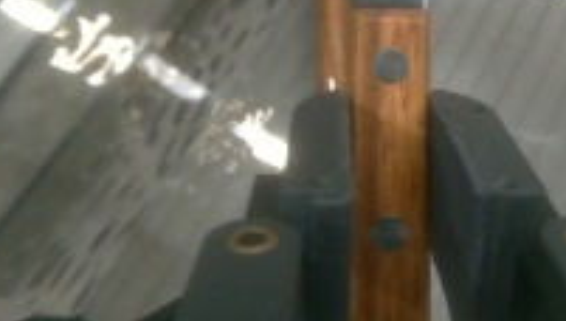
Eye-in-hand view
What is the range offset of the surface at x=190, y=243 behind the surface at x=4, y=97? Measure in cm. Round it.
6cm

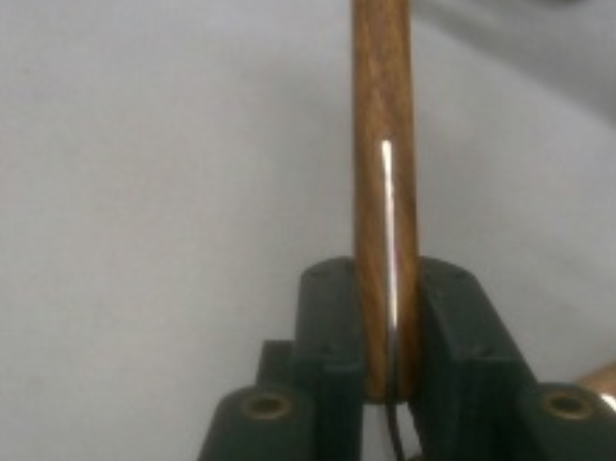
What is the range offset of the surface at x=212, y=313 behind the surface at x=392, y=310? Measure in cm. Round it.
5cm

